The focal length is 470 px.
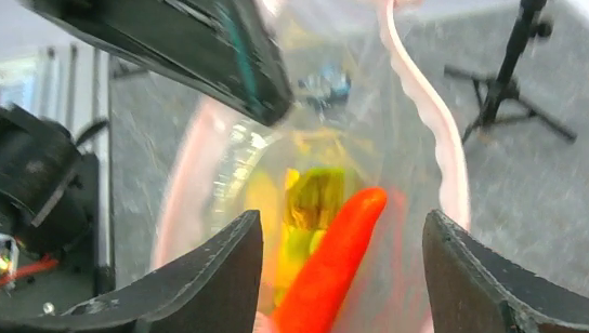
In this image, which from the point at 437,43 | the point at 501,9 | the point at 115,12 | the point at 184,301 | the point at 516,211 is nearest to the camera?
the point at 184,301

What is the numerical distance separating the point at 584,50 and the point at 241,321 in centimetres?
70.7

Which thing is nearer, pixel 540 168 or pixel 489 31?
pixel 540 168

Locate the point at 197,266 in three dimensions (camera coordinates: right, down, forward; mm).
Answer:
(-20, 21, 100)

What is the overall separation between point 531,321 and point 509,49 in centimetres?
46.7

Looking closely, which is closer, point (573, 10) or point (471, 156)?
point (471, 156)

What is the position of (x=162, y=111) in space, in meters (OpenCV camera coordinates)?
(-0.160, -0.068, 0.601)

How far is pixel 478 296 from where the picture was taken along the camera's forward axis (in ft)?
0.277

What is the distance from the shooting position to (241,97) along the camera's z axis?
165mm

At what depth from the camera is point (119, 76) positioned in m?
0.647

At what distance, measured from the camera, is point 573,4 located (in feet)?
2.310

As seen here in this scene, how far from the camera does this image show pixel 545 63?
2.041 ft

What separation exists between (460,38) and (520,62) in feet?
0.303

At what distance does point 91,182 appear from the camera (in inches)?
20.87

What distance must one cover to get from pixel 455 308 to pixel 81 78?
646 millimetres

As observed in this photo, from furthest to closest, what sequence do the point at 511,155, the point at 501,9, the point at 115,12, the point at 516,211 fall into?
the point at 501,9 > the point at 511,155 > the point at 516,211 > the point at 115,12

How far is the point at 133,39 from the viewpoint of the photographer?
0.540 ft

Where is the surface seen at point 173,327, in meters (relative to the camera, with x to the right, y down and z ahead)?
(-0.018, 0.025, 0.075)

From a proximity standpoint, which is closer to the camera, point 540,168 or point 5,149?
point 5,149

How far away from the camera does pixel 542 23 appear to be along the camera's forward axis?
16.96 inches

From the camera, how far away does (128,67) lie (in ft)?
2.160

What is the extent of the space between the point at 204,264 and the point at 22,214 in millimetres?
353

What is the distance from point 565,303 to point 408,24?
67.3 centimetres
